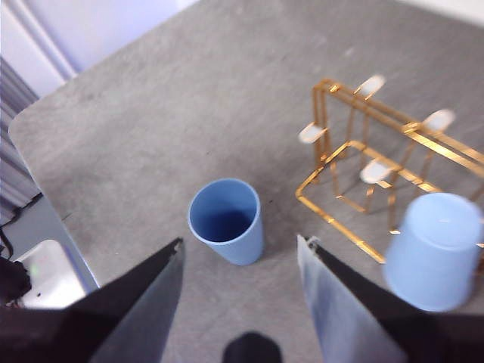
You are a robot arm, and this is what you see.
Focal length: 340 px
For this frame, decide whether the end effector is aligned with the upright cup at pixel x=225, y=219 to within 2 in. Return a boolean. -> false
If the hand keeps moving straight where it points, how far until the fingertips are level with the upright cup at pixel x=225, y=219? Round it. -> ~12 in
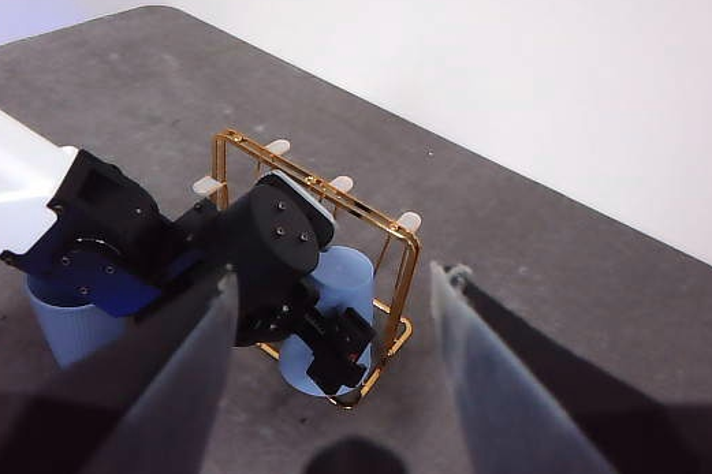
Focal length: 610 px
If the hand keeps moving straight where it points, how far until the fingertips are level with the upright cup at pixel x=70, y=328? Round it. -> ~12 in
